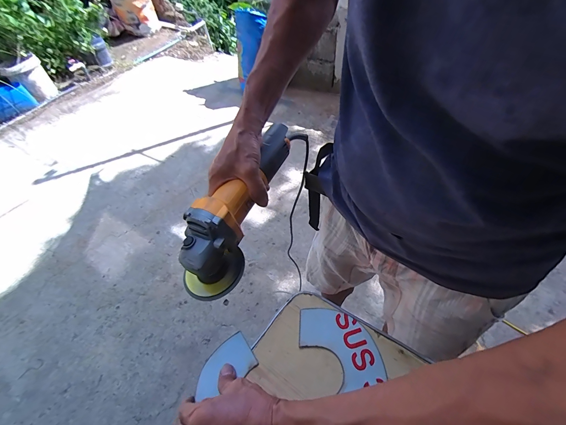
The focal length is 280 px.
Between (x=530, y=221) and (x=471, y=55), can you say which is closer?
(x=471, y=55)

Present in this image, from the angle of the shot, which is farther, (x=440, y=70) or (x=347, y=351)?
(x=347, y=351)

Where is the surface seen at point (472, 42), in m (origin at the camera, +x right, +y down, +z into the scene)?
(0.108, -0.097, 0.159)

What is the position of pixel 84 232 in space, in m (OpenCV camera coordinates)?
(-1.083, 0.111, 1.520)

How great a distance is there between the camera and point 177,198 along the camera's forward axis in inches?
64.08

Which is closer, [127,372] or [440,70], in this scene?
[440,70]

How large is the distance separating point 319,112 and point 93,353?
6.307 ft

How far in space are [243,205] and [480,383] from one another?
1.022 ft

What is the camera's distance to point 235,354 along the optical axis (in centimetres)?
39.0

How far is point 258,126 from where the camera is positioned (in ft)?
1.338

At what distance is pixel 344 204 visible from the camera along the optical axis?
0.423 metres

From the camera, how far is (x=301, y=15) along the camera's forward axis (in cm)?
38.0

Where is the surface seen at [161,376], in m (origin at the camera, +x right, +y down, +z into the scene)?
(-0.447, 0.602, 1.027)

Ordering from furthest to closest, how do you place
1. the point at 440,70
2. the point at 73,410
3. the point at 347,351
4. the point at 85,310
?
the point at 85,310 > the point at 73,410 > the point at 347,351 > the point at 440,70

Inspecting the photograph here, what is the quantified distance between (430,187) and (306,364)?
287 millimetres

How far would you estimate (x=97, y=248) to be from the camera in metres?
1.444

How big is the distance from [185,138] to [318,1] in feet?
5.904

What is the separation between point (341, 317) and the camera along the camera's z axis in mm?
418

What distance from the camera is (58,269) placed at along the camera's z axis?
4.519ft

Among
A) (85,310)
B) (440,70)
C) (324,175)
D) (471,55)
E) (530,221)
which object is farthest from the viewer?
(85,310)

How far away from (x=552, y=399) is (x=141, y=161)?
6.864 feet

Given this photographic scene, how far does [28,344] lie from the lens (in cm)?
113.4

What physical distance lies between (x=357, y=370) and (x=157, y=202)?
1.516 meters
